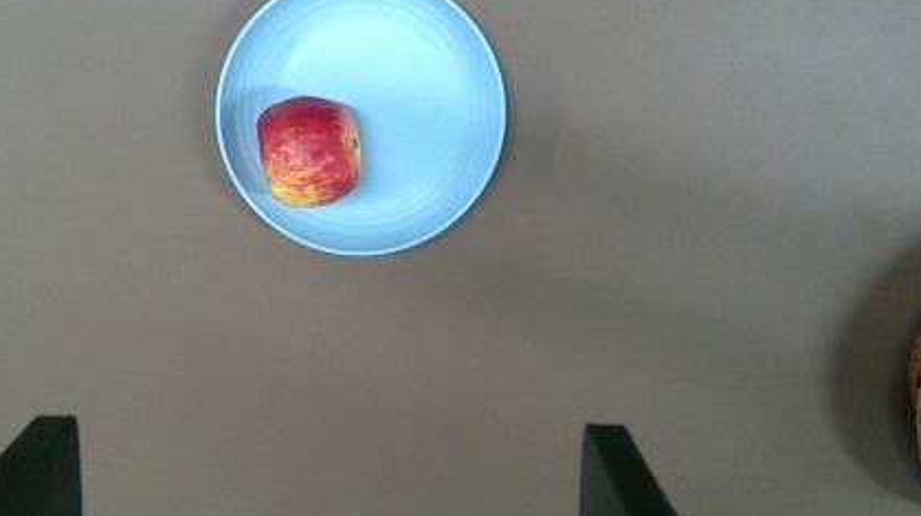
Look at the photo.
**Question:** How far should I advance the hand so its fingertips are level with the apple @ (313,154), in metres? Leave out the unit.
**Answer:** 0.383

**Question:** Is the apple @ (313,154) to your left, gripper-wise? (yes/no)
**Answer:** yes

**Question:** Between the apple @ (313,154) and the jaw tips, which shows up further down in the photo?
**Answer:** the jaw tips

